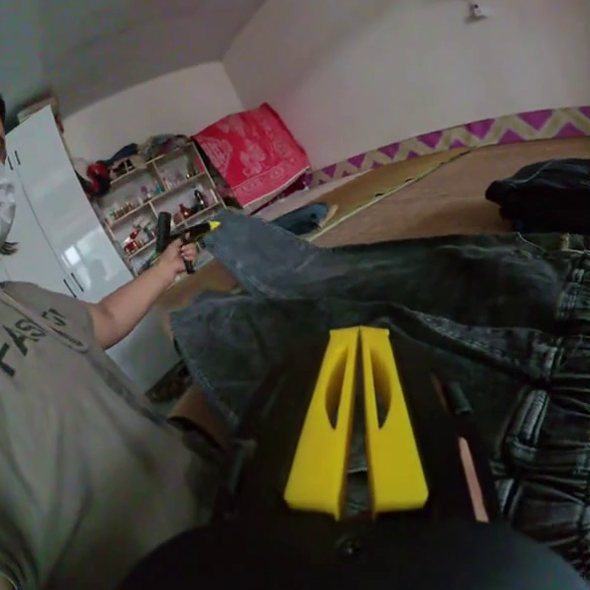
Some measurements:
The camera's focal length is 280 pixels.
Measured in 3D, the distance from the point at (266,151) to the point at (379,305) is 3.42 m.
Measured in 3D, the distance from the point at (210,135) to the point at (338,232) is 2.97 m.
Measured in 3D, the distance from the point at (142,215) to the point at (275,167) is 1.69 m.
Along the camera's viewing axis, the point at (220,180) is 3.31 m out.
